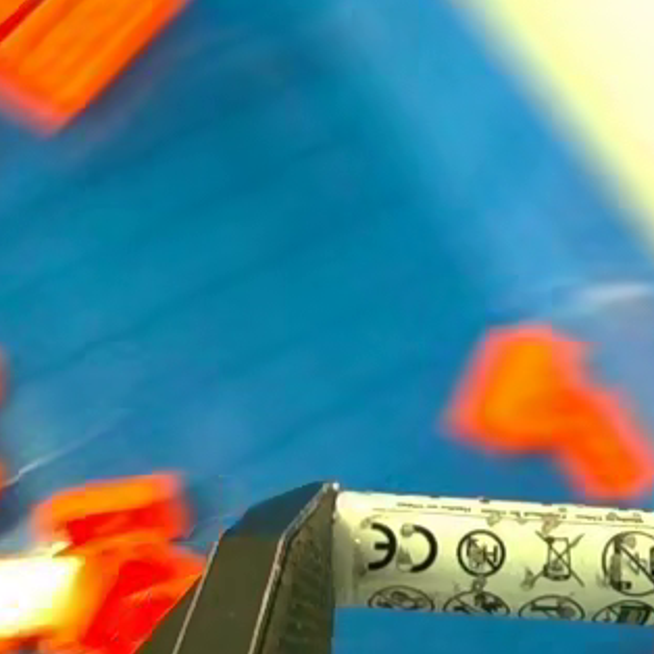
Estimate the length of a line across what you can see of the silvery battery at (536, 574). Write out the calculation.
True size: about 1.3 cm
Endpoints: (534, 617), (541, 505)
Size in the image = sqrt((541 - 534)^2 + (617 - 505)^2) = 112 px
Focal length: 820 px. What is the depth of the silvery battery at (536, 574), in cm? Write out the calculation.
Depth = focal length * true size / size in the image = 820 * 1.3 / 112 = 9.5 cm
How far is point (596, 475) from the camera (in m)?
0.201
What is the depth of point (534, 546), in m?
0.095
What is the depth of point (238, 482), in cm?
20.5
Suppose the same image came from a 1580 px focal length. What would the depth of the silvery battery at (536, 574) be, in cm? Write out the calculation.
Depth = focal length * true size / size in the image = 1580 * 1.3 / 112 = 18.3 cm
